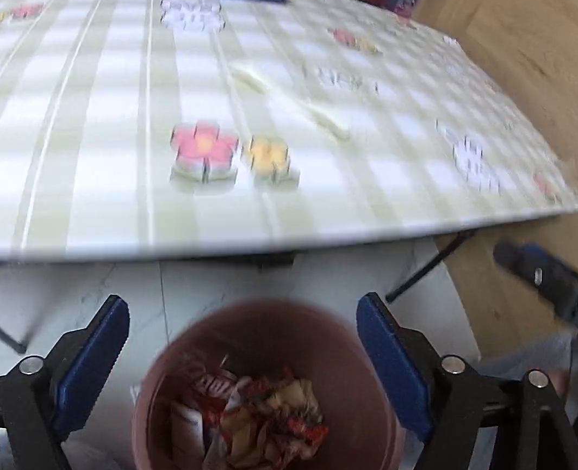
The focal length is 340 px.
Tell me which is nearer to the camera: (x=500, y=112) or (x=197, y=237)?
(x=197, y=237)

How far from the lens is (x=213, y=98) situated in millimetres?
223

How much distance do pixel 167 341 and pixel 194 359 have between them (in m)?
0.269

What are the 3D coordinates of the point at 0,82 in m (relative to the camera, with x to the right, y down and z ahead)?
(-0.218, -0.114, 0.164)

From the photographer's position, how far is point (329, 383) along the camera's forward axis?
392 mm

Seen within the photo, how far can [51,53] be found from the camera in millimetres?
199

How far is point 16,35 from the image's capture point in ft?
0.653

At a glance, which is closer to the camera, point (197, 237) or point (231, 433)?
point (197, 237)

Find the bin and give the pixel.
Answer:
(162,389)

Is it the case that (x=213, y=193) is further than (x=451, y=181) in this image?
No

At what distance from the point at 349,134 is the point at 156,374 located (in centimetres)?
25.3

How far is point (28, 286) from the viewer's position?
1.688ft

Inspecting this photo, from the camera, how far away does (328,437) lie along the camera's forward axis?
39.2 centimetres

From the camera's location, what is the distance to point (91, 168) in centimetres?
15.8

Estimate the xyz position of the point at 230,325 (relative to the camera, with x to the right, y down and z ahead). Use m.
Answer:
(-0.056, 0.089, 0.317)

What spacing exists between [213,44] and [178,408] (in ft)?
1.469

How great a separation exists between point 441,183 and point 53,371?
0.286 metres

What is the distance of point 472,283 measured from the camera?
855 millimetres
